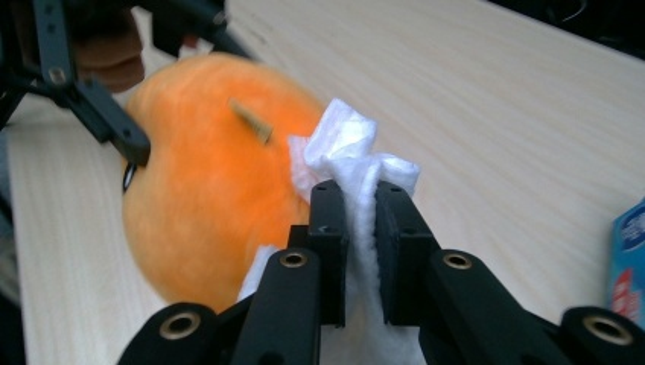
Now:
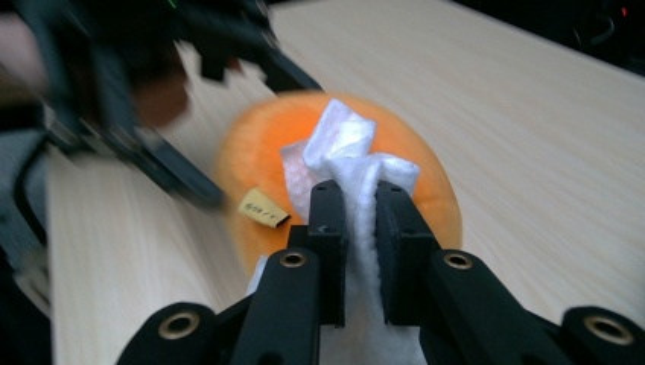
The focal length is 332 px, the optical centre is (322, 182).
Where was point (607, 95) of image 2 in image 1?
[573, 63]
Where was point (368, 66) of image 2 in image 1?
[342, 40]
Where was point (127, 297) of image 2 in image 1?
[98, 270]
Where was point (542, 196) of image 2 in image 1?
[509, 159]
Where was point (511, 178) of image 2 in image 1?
[480, 143]
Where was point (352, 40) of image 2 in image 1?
[325, 15]
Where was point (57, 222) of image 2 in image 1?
[21, 201]
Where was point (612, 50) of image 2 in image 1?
[584, 28]
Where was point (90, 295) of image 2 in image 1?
[60, 270]
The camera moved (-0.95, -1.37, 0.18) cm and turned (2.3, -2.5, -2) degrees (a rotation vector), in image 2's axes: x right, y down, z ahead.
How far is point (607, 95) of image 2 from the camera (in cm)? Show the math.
Same point in image 1: (573, 63)
Lens distortion: small
Corrected for the turn = (573, 63) rotated by (-2.3, 2.5, 2) degrees = (597, 83)
Shift in y = 83 − 95 = -12 px
Pixels from centre = 83 − 182 = -99 px
Depth = (focal length × move down − pixels from centre × move ahead) / shift = (332 × (-1.37) − (-99) × 0.18) / (-12) = (-454.84 − (-17.82)) / (-12) = -437.02 / (-12) = 36.4 cm
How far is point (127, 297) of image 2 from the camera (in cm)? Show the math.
Same point in image 1: (98, 270)
Lens distortion: small
Corrected for the turn = (98, 270) rotated by (-2.3, 2.5, 2) degrees = (113, 274)
Shift in y = 274 − 297 = -23 px
Pixels from centre = 274 − 182 = 92 px
Depth = (focal length × move down − pixels from centre × move ahead) / shift = (332 × (-1.37) − 92 × 0.18) / (-23) = (-454.84 − 16.56) / (-23) = -471.4 / (-23) = 20.5 cm
